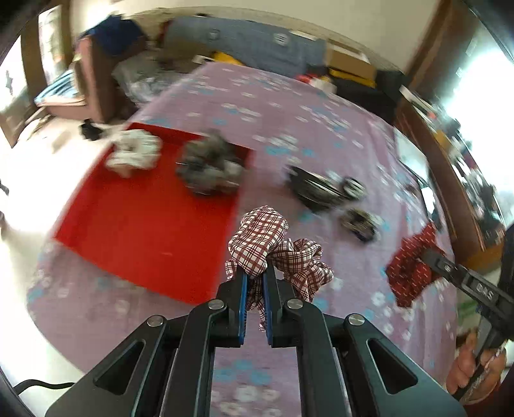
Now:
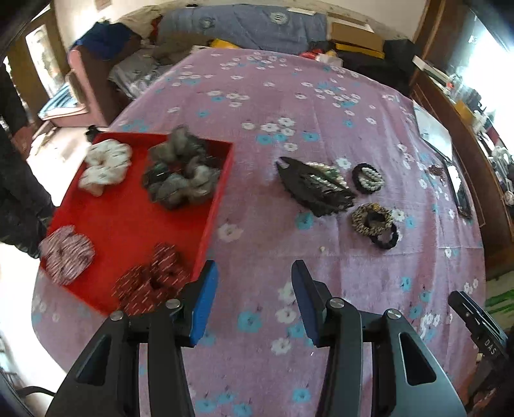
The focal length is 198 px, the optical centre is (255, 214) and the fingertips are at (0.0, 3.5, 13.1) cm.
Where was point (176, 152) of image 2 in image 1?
[209, 149]
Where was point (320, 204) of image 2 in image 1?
[320, 204]
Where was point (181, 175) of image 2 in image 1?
[216, 168]
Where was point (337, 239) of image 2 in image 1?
[330, 232]
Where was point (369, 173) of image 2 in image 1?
[354, 185]
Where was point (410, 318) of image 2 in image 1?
[389, 301]
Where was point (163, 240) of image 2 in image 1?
[193, 221]
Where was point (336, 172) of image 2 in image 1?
[328, 181]
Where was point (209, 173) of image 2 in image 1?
[241, 169]
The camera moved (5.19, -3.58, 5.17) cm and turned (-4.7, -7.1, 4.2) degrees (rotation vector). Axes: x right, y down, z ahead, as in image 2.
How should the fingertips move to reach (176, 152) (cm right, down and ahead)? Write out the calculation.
Same point in image 1: (209, 149)
Lens distortion: too large to triangulate
Depth by eye ≈ 20.4 cm
Right of the camera ≈ -9.0 cm
Down from the camera ≈ -7.0 cm
From the fingertips = (right, down, depth) - fingertips = (-9.0, -7.0, 20.4) - (0.0, 3.5, 13.1) = (-9.0, -10.5, 7.3) cm
Between the fingers? no
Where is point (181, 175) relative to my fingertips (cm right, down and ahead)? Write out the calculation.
Same point in image 1: (216, 168)
Lens distortion: small
With the camera's turn undone = (216, 168) rotated by (4.7, 7.1, -4.2) degrees = (237, 154)
Parallax in x = 237 - 181 = 56 px
Pixels from centre = 237 - 255 = -18 px
Depth = (focal length * move right - pixels from centre * move ahead) / parallax = (198 * 5.19 - (-18) * 5.17) / 56 = (1027.62 - (-93.06)) / 56 = 1120.68 / 56 = 20.0 cm
Right of the camera ≈ -8.0 cm
Down from the camera ≈ -4.2 cm
From the fingertips = (right, down, depth) - fingertips = (-8.0, -4.2, 20.0) - (0.0, 3.5, 13.1) = (-8.0, -7.7, 6.9) cm
Between the fingers? no
